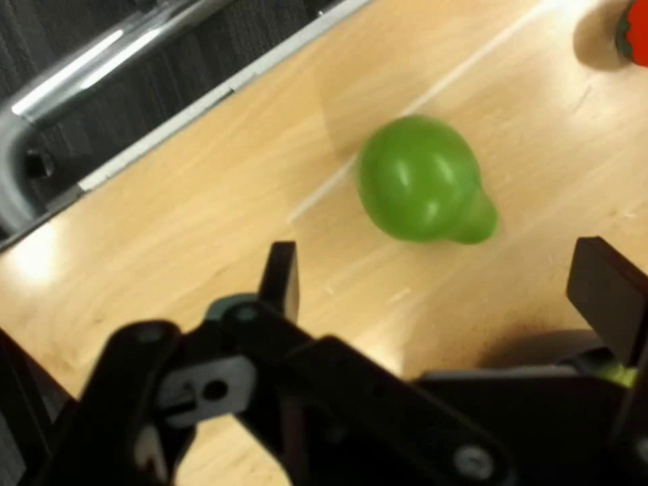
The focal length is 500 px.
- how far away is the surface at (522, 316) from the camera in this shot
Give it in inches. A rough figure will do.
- Around 13 inches
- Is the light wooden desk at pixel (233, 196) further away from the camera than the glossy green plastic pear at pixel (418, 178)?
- Yes
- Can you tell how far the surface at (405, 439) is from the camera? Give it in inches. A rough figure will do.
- Around 3 inches
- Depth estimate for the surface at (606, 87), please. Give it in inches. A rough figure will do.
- Around 12 inches
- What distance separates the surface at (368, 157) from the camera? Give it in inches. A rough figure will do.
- Around 9 inches
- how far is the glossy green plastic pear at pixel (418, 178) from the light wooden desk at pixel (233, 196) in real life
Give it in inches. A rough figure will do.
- Around 5 inches
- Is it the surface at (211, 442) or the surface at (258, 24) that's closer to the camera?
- The surface at (211, 442)
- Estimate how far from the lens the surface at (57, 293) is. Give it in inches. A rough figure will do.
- Around 12 inches
